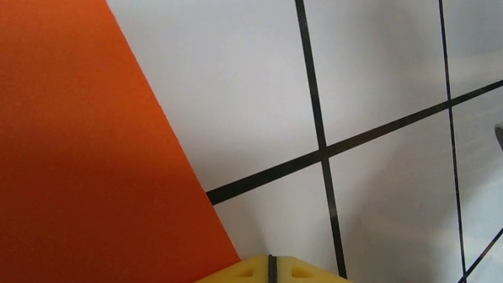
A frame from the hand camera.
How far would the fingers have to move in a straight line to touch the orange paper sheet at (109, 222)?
47 mm
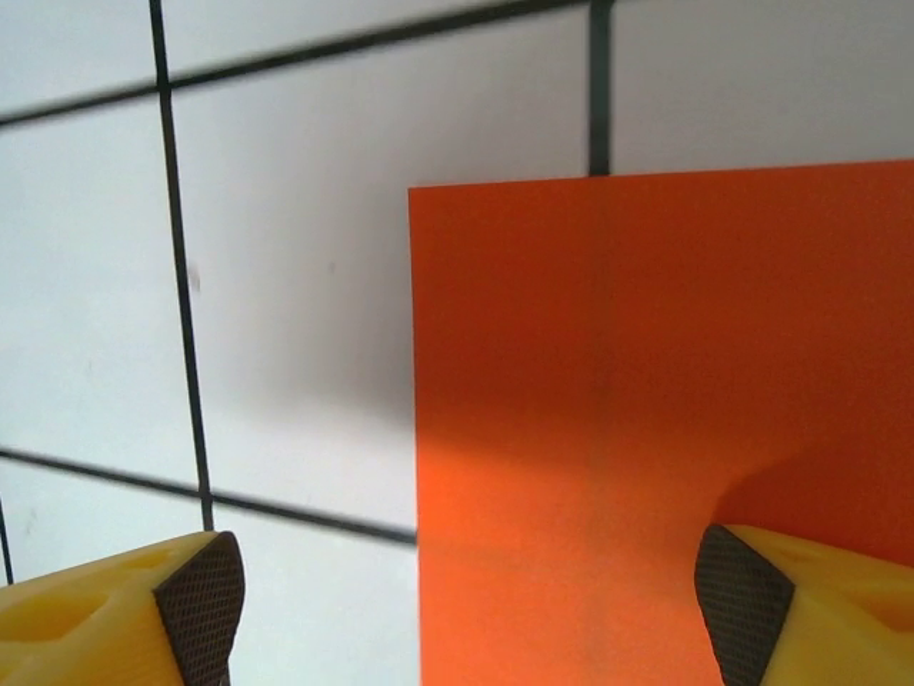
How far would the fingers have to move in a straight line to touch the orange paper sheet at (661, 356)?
46 mm
